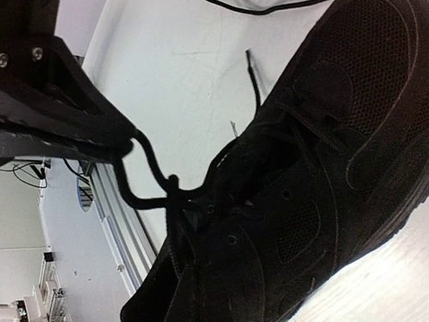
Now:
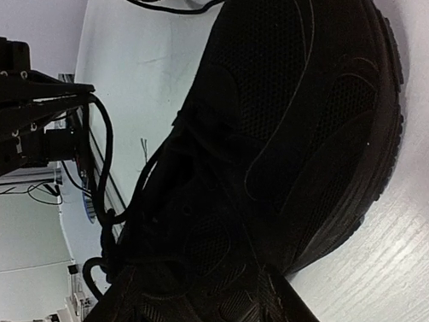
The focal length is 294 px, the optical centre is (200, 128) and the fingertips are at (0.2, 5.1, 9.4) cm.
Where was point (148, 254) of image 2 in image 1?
[238, 237]
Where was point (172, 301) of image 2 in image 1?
[250, 289]
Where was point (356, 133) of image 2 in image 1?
out of view
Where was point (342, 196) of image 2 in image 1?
[409, 192]
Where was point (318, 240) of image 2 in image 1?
[380, 232]
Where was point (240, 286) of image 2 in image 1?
[312, 274]
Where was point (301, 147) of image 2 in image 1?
[395, 144]
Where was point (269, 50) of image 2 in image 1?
[379, 60]
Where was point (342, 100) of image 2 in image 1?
[427, 110]
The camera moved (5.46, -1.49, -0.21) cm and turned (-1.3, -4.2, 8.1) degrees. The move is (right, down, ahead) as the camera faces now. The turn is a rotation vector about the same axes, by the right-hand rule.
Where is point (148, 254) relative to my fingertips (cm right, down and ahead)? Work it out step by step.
Match in image 1: (238, 237)
Lens distortion: significant, but it mostly cancels in the depth
Without the rotation = (238, 237) rotated by (1.3, 4.2, -8.1) degrees = (274, 223)
Parallax in x = 274 - 148 = 126 px
Pixels from centre = 274 - 200 = 74 px
Depth = (focal length * move right - pixels from centre * move ahead) / parallax = (294 * 5.46 - 74 * (-0.21)) / 126 = (1605.24 - (-15.54)) / 126 = 1620.78 / 126 = 12.9 cm
Right of the camera ≈ -2.4 cm
Down from the camera ≈ 5.9 cm
From the fingertips = (right, down, depth) - fingertips = (-2.4, 5.9, 12.9) - (0.2, 5.1, 9.4) = (-2.6, 0.8, 3.5) cm
Would closing now pinch that exact spot? no
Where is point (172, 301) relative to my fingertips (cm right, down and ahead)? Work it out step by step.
Match in image 1: (250, 289)
Lens distortion: too large to triangulate
Depth ≈ 12.4 cm
Right of the camera ≈ -1.3 cm
Down from the camera ≈ 8.3 cm
From the fingertips = (right, down, depth) - fingertips = (-1.3, 8.3, 12.4) - (0.2, 5.1, 9.4) = (-1.5, 3.2, 3.0) cm
Would closing now pinch that exact spot? no
